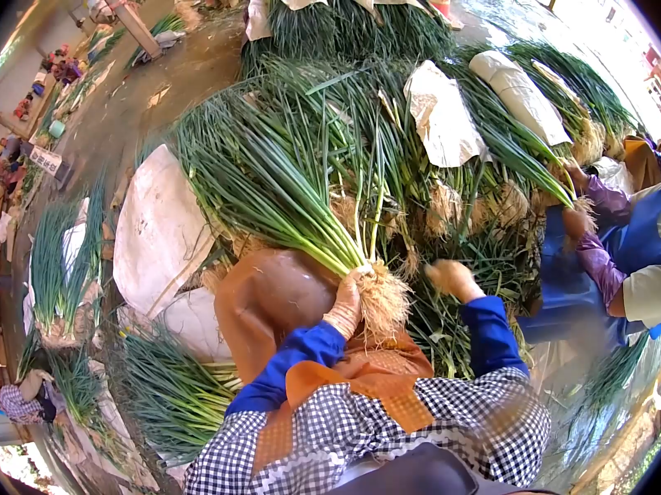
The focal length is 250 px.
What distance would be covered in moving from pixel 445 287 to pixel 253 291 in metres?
0.434

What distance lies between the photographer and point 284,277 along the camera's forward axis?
517 millimetres

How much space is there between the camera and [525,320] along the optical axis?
0.693 meters

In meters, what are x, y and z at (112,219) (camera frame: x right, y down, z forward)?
(-1.278, -0.174, 1.074)

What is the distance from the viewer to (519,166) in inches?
28.90

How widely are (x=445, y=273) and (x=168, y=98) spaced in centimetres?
193.1

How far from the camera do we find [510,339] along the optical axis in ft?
1.240

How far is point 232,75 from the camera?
46.58 inches

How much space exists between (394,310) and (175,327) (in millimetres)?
886

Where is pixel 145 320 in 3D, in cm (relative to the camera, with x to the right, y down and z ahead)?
(-83.4, 32.8, 88.5)

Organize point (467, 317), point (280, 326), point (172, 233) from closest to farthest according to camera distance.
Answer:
point (467, 317) < point (280, 326) < point (172, 233)

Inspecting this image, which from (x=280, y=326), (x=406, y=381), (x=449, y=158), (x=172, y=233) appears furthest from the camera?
(x=172, y=233)

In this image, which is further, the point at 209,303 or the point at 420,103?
the point at 209,303

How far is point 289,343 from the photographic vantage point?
453mm

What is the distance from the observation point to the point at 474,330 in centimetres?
43.3

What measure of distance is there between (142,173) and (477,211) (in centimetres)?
129.6

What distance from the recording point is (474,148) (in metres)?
0.704

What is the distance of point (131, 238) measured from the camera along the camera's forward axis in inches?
32.18

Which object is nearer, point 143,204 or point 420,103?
point 420,103

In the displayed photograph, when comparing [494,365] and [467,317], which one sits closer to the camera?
[494,365]

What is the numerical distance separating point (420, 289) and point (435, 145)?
448 mm

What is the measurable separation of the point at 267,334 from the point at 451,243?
0.594 meters

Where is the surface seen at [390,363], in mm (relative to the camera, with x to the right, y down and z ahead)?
(119, 225, 447)
